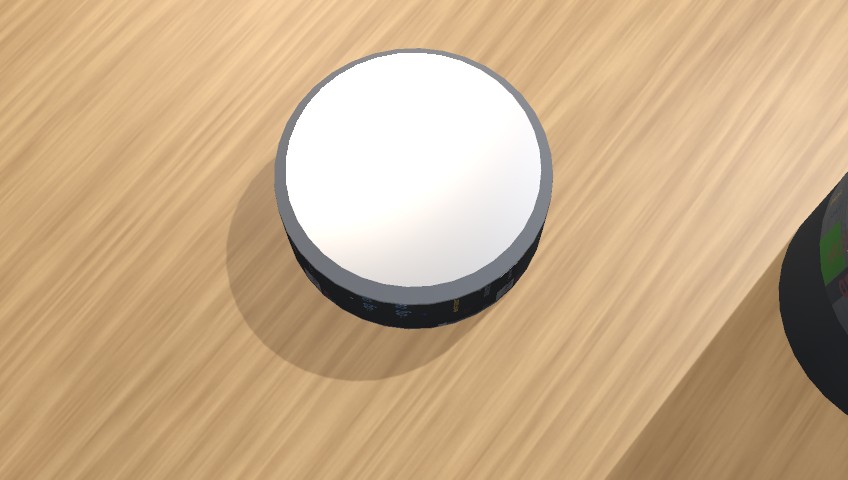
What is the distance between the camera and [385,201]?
0.326m

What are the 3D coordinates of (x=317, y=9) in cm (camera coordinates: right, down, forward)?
(-3.8, -8.2, 39.0)

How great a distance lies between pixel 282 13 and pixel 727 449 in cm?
21.0

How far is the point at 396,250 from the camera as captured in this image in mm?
321

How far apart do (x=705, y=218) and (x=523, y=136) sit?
0.073 metres

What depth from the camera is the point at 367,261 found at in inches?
12.60

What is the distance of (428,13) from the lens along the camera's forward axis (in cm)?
38.9

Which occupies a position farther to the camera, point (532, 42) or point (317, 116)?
point (532, 42)

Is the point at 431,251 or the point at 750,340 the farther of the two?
the point at 750,340

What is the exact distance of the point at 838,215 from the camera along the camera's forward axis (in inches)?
11.94

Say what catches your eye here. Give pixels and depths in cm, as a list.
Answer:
- can [413,187]: 32.8 cm

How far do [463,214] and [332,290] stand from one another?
46 millimetres

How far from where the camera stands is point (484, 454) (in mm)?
335

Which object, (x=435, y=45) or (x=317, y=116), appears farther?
(x=435, y=45)

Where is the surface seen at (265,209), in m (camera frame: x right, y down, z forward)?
(-0.052, -0.010, 0.364)

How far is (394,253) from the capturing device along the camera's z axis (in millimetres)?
321

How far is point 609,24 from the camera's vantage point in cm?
38.7
